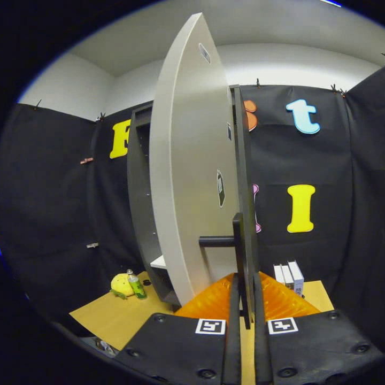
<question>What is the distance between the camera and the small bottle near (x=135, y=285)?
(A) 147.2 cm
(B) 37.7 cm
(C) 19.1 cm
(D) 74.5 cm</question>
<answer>(D) 74.5 cm</answer>
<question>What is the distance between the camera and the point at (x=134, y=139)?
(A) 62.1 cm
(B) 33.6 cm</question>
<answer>(A) 62.1 cm</answer>
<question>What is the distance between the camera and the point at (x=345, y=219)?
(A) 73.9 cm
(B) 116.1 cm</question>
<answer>(A) 73.9 cm</answer>
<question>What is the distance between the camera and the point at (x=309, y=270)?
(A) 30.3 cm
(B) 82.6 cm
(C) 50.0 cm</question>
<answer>(B) 82.6 cm</answer>
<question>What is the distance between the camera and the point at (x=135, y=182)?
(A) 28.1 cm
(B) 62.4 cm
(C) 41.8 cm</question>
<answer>(B) 62.4 cm</answer>
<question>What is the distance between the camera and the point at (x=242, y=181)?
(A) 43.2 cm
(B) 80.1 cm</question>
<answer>(A) 43.2 cm</answer>
